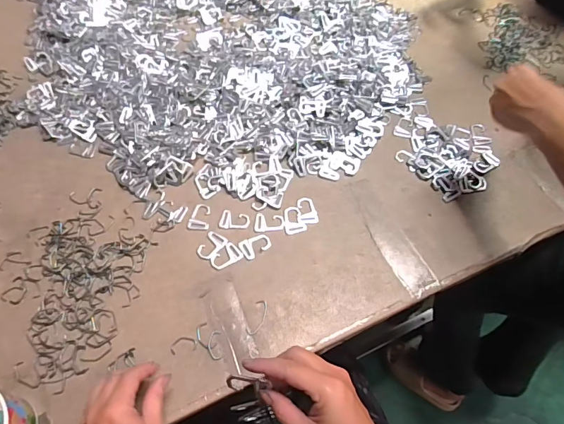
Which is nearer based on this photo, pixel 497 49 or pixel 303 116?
pixel 303 116

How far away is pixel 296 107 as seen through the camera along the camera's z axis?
0.643m

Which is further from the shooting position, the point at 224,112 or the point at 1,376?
the point at 224,112

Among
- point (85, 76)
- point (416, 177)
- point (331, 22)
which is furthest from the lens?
point (331, 22)

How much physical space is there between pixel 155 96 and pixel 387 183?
40.6 centimetres

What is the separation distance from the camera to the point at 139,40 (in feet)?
2.401

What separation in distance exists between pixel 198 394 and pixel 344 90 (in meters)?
0.508

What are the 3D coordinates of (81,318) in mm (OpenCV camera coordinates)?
(-256, 135, 493)

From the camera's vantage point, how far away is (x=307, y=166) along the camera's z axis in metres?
0.611

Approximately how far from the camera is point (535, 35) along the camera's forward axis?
0.769 meters

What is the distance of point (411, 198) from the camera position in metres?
0.595

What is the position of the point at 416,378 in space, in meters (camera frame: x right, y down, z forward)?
(0.396, 0.490, 1.165)

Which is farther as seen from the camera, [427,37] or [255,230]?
[427,37]

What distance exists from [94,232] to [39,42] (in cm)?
44.2

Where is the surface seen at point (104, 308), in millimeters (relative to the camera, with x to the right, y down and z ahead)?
(-229, 124, 499)

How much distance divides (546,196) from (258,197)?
1.396 ft

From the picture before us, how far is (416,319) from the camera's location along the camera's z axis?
1182 millimetres

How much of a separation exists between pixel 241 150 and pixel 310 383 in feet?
1.294

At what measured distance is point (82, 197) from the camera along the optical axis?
0.581 m

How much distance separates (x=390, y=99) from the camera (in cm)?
67.2

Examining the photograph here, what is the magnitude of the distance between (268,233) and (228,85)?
0.870 feet

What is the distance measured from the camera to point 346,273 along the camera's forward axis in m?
0.531

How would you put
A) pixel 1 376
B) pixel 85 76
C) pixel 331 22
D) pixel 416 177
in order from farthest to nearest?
pixel 331 22, pixel 85 76, pixel 416 177, pixel 1 376
